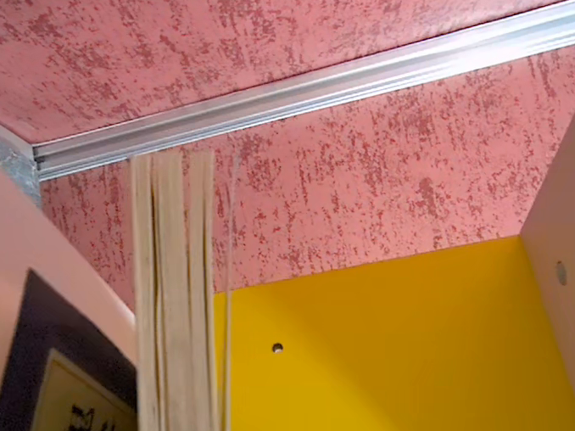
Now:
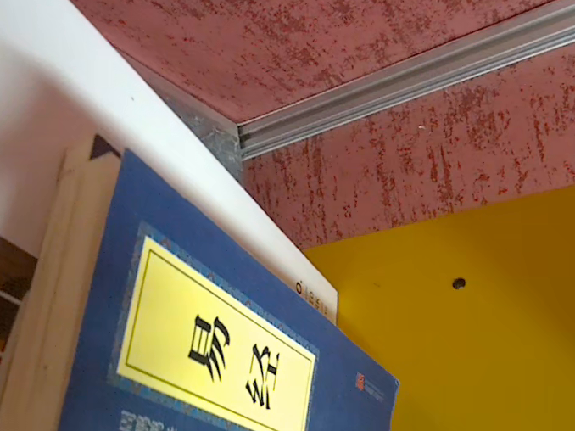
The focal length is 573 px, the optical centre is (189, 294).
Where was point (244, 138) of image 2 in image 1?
[40, 160]
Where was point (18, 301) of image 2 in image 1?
out of view
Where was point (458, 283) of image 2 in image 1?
[276, 347]
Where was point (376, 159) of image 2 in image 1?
hidden
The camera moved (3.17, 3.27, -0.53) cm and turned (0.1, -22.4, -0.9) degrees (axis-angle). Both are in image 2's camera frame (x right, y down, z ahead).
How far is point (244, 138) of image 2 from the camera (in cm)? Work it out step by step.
In image 1: (40, 160)
Lens distortion: small, but non-square pixels can throw off triangulation
Estimated depth ≈ 76.3 cm
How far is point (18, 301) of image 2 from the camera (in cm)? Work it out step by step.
In image 1: out of view, so can't triangulate
Estimated depth ≈ 13.1 cm
